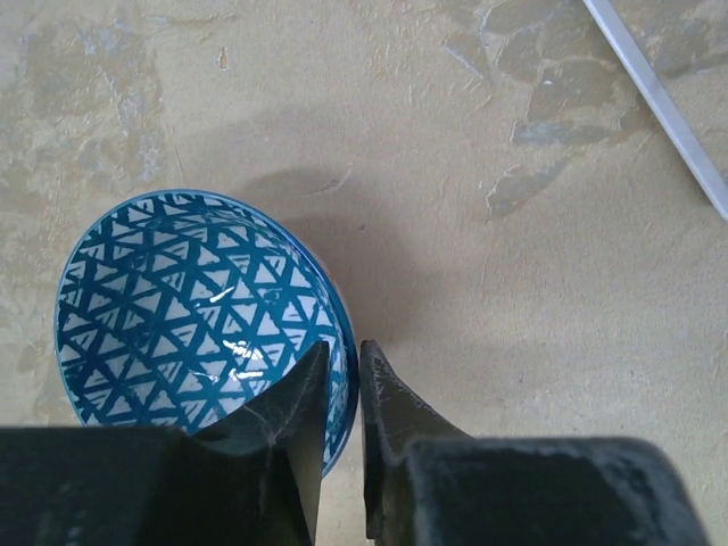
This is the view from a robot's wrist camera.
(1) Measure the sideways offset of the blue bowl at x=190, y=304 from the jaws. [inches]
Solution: 2.7 inches to the left
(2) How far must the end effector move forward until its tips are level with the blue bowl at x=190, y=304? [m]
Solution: 0.039 meters
